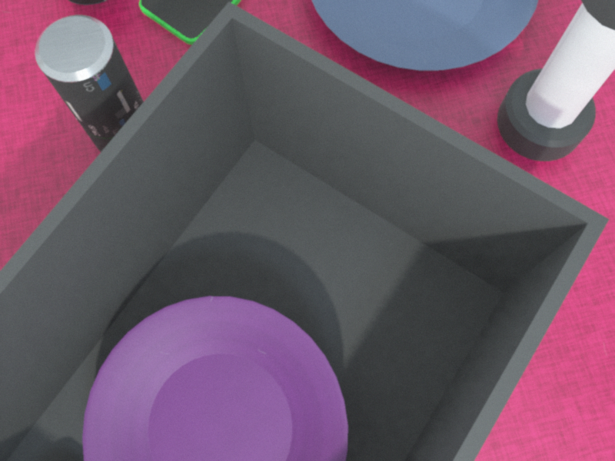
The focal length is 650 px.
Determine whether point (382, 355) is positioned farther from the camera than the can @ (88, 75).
Yep
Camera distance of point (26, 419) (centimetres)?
46.9 cm
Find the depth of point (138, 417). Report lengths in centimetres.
45.0 cm
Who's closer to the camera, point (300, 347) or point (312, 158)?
Point (300, 347)
